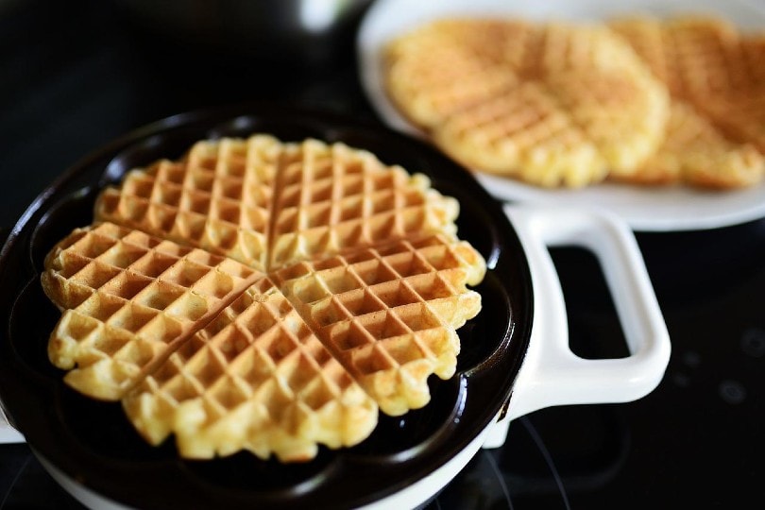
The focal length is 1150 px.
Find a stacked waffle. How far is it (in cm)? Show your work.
Pixel: (264, 297)
Edges: (64, 313), (480, 279)
Size in the image = √((480 − 64)² + (313 − 279)²) = 417 px
Real size ≈ 16.7 cm
Distance from the camera = focal length × real size / size in the image = 1150 × 16.7 / 417 = 46.1 cm
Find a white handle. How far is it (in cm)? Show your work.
Pixel: (551, 315)
Edges: (583, 210), (585, 402)
Size in the image = √((585 − 583)² + (402 − 210)²) = 192 px
Real size ≈ 7.9 cm
Distance from the camera = focal length × real size / size in the image = 1150 × 7.9 / 192 = 47.3 cm
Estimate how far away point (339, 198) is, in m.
0.508
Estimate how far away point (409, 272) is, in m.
0.479
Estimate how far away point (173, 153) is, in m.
0.537
